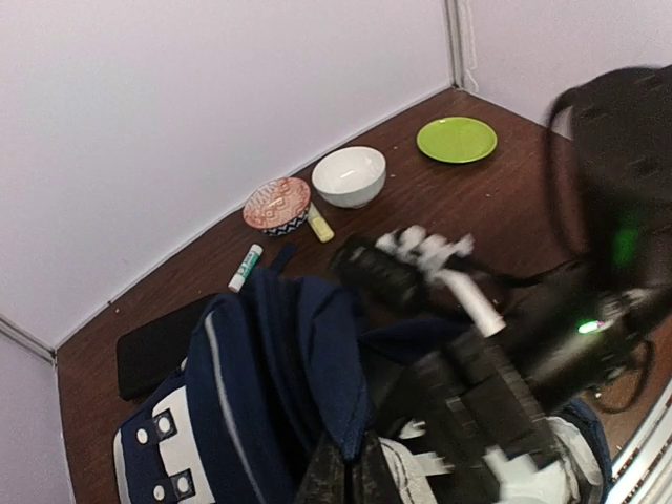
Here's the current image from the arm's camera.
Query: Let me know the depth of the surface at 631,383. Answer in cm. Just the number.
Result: 31.1
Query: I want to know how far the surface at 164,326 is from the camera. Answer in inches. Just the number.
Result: 19.2
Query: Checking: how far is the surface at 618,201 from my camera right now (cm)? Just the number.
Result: 7.5
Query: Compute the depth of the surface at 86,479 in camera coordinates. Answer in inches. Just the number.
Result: 15.4
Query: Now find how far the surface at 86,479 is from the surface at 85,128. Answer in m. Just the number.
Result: 0.566
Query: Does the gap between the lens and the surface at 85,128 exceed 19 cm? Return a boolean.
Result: true
